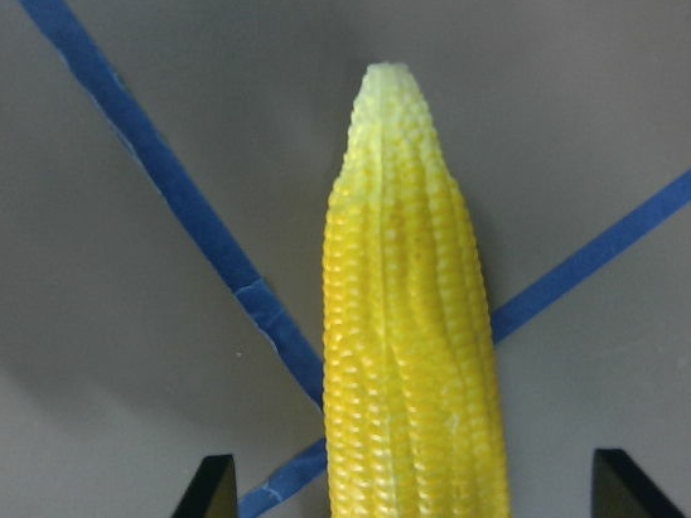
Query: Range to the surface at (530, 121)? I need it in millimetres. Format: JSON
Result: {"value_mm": 192}
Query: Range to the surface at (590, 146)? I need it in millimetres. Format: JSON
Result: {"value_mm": 197}
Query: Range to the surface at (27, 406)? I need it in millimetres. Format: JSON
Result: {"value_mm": 177}
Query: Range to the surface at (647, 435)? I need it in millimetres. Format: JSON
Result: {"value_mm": 213}
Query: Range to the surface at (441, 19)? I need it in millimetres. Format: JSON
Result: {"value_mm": 184}
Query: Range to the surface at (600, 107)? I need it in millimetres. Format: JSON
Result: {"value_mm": 195}
